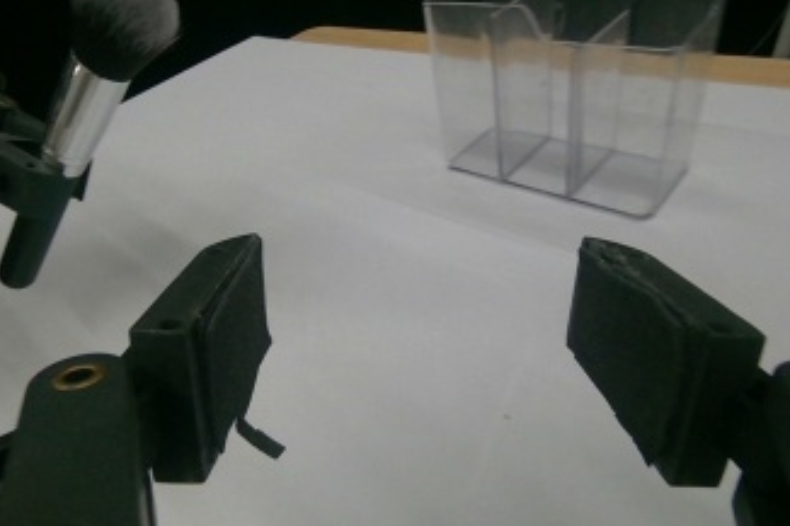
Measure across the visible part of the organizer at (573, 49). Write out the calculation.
True span ≈ 13.0 cm
Edge pixels: (437, 93), (701, 93)
Apparent span = 701 - 437 = 264 px
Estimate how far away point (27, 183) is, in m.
0.200
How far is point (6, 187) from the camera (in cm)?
20.2
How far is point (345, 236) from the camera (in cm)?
30.1
